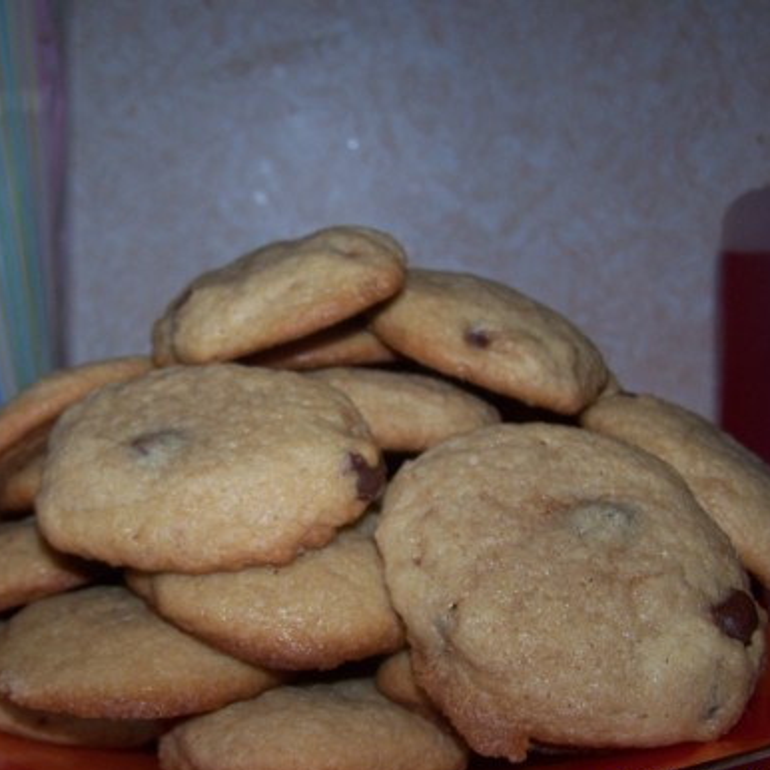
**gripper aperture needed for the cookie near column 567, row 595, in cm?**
7.5 centimeters

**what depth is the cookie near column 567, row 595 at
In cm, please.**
32.8 centimeters

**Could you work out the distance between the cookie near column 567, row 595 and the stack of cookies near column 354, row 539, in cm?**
4.8 centimeters

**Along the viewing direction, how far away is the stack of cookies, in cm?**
35.7 centimeters

